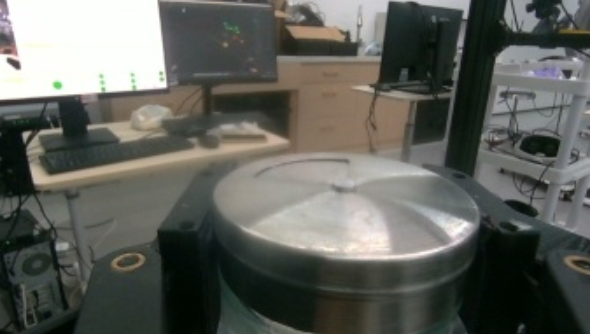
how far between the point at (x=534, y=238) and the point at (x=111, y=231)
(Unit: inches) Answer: Around 79.3 in.
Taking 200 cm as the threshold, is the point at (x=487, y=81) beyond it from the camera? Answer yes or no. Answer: No
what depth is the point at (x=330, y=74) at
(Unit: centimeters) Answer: About 285.8 cm from the camera.
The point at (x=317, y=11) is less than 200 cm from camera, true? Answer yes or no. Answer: No
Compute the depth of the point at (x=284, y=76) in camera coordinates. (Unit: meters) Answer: It's about 2.668 m away.
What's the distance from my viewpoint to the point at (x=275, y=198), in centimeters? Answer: 8.3 cm.
